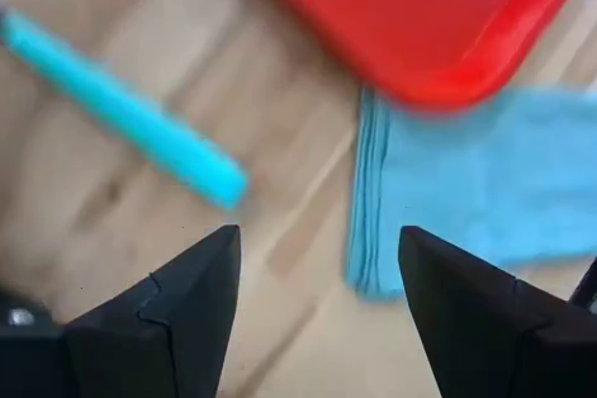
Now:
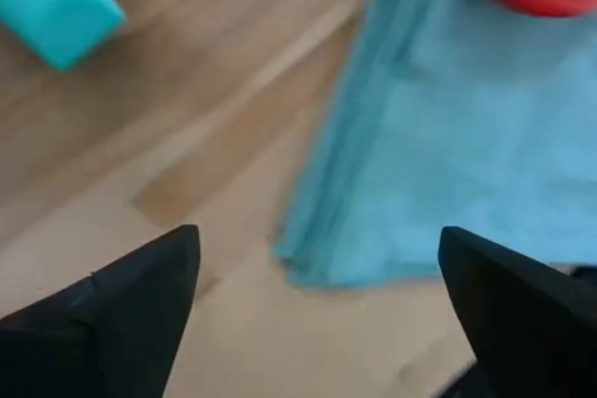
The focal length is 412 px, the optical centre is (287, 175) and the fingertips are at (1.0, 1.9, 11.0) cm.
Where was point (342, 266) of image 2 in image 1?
[386, 283]
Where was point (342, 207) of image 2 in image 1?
[377, 246]
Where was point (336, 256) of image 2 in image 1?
[385, 277]
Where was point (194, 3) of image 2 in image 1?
[274, 160]
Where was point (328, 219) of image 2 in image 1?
[371, 255]
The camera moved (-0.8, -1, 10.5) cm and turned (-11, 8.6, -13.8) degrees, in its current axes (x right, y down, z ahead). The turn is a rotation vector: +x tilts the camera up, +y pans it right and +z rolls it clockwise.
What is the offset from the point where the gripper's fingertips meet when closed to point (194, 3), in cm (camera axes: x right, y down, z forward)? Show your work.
In image 1: (274, 160)
Lens distortion: small
With the camera's turn undone = (274, 160) rotated by (11, -8.6, 13.8) degrees = (225, 69)
Parallax in y = 69 - 3 = 66 px
Pixels from centre = 69 - 175 = -106 px
Depth = (focal length * move down - pixels from centre * move ahead) / parallax = (412 * (-1) - (-106) * 10.5) / 66 = (-412 - (-1113)) / 66 = 701 / 66 = 10.6 cm
Right of the camera = (x - centre x) * depth / focal length = (194 - 287) * 10.6 / 412 = -2.4 cm
Down from the camera = (y - centre y) * depth / focal length = (3 - 175) * 10.6 / 412 = -4.4 cm
Offset = (right, down, depth) - fingertips = (-2.4, -4.4, 10.6) - (1.0, 1.9, 11.0) = (-3.4, -6.3, -0.4) cm
If I closed now, would that point be between the fingertips? no
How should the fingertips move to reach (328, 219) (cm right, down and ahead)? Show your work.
In image 1: (371, 255)
Lens distortion: small
With the camera's turn undone = (371, 255) rotated by (11, -8.6, 13.8) degrees = (296, 185)
Parallax in y = 185 - 219 = -34 px
Pixels from centre = 185 - 175 = 10 px
Depth = (focal length * move down - pixels from centre * move ahead) / parallax = (412 * (-1) - 10 * 10.5) / (-34) = (-412 - 105) / (-34) = -517 / (-34) = 15.2 cm
Right of the camera = (x - centre x) * depth / focal length = (328 - 287) * 15.2 / 412 = 1.5 cm
Down from the camera = (y - centre y) * depth / focal length = (219 - 175) * 15.2 / 412 = 1.6 cm
Offset = (right, down, depth) - fingertips = (1.5, 1.6, 15.2) - (1.0, 1.9, 11.0) = (0.5, -0.3, 4.2) cm
If I closed now, would that point be between the fingertips? no
